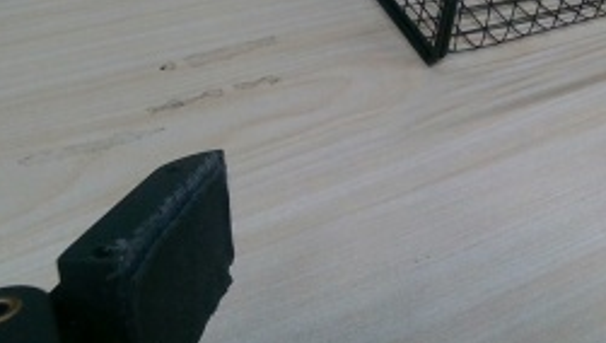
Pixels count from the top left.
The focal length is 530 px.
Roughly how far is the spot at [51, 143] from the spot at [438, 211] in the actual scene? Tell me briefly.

About 14.9 cm.

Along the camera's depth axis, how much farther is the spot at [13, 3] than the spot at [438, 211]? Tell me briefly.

About 9.7 cm.

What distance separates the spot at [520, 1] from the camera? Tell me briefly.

Somewhere near 24.7 cm.

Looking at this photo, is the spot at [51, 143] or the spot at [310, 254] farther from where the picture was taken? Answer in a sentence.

The spot at [51, 143] is deeper.

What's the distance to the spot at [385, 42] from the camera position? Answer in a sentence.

The spot at [385, 42] sits about 24.2 cm away.

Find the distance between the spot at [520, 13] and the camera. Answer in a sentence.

The camera is 24.9 cm from the spot at [520, 13].

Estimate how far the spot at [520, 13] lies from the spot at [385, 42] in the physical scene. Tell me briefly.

About 7.4 cm, straight-line.

